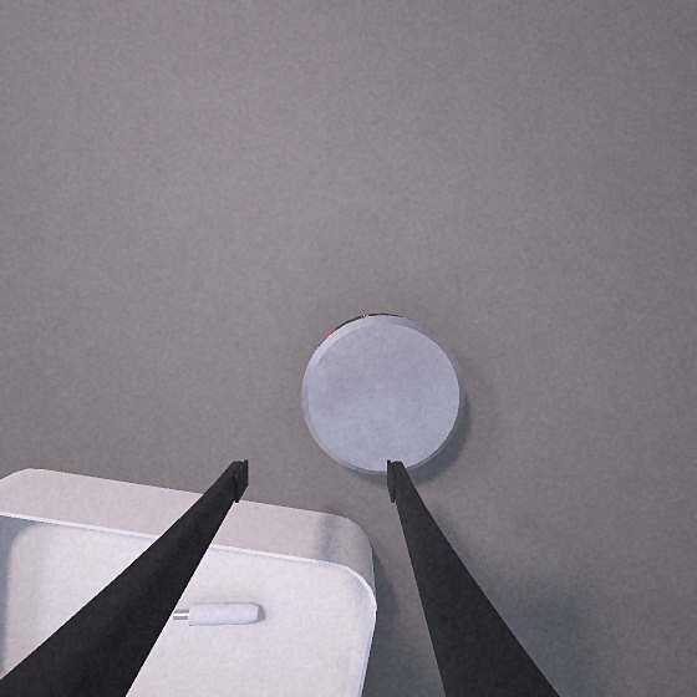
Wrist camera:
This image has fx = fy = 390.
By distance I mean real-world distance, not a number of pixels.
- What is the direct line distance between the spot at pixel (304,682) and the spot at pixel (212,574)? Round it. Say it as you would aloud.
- Ten centimetres.
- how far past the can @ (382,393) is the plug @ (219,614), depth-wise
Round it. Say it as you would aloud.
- Four centimetres.
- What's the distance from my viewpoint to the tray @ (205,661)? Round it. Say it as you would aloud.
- Twenty-five centimetres.
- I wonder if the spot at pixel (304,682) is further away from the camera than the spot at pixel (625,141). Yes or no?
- Yes.
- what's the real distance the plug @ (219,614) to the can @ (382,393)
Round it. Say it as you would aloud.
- Seventeen centimetres.
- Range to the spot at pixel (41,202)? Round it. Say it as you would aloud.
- Twenty-two centimetres.
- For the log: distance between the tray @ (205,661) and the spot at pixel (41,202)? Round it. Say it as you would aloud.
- Thirty centimetres.
